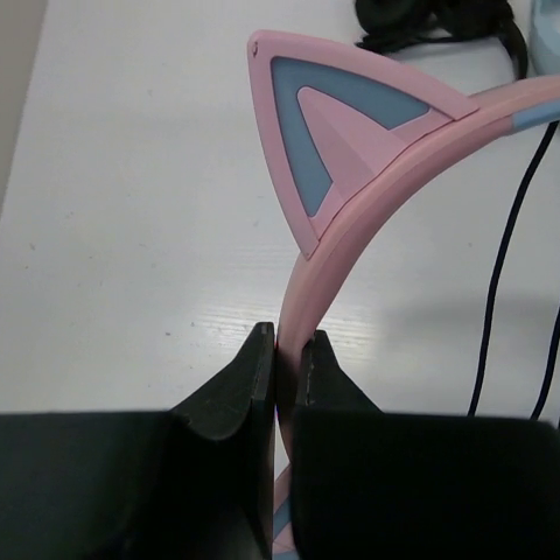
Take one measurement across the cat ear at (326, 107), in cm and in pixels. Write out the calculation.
Real span: about 4.0 cm
Edges: (260, 32), (382, 170)
Span in pixels = sqrt((382 - 260)^2 + (170 - 32)^2) = 184 px
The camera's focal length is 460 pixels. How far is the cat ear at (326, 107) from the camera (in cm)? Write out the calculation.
Depth = focal length * real span / span in pixels = 460 * 4.0 / 184 = 10.0 cm
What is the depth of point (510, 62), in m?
0.413
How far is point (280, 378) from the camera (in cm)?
11.4
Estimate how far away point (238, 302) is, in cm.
41.8
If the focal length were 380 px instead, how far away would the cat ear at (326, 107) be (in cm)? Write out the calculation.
Depth = focal length * real span / span in pixels = 380 * 4.0 / 184 = 8.3 cm
